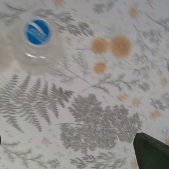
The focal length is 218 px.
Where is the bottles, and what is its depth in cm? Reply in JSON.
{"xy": [37, 31], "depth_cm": 20.9}
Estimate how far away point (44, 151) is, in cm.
38.0
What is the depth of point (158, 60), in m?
0.407
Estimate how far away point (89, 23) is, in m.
0.380
